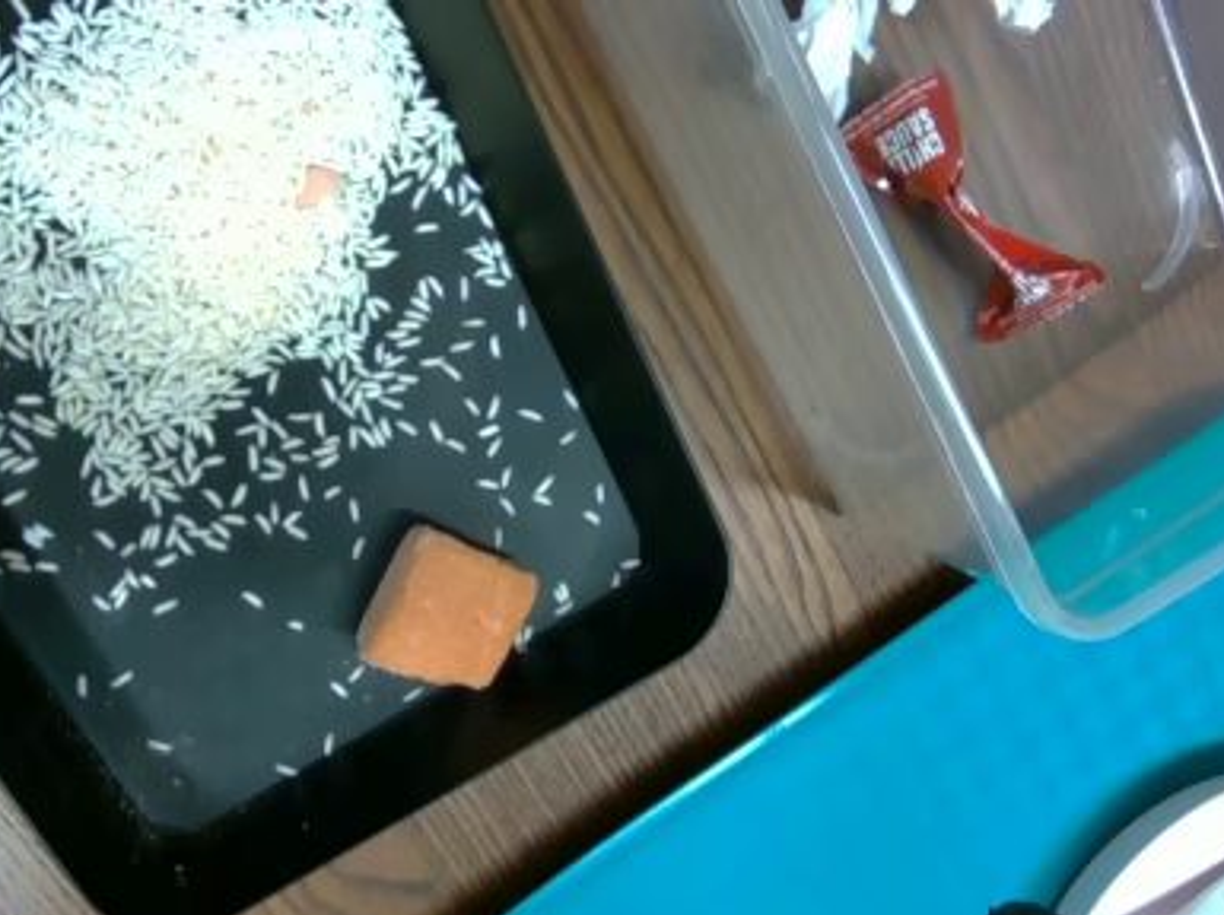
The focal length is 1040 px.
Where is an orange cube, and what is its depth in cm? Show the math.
Pixel: (456, 598)
Endpoints: (383, 585), (511, 649)
Span in the image = sqrt((511 - 383)^2 + (649 - 585)^2) = 143 px
Real span: about 3.9 cm
Distance = focal length * real span / span in the image = 1040 * 3.9 / 143 = 28.4 cm
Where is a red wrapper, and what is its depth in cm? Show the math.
Pixel: (907, 128)
Endpoints: (889, 95), (1052, 319)
Span in the image = sqrt((1052 - 889)^2 + (319 - 95)^2) = 277 px
Real span: about 8.1 cm
Distance = focal length * real span / span in the image = 1040 * 8.1 / 277 = 30.4 cm
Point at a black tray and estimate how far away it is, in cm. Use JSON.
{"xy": [195, 799], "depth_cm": 29.4}
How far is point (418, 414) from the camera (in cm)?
28.4
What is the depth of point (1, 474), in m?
0.264
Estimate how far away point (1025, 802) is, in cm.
35.7
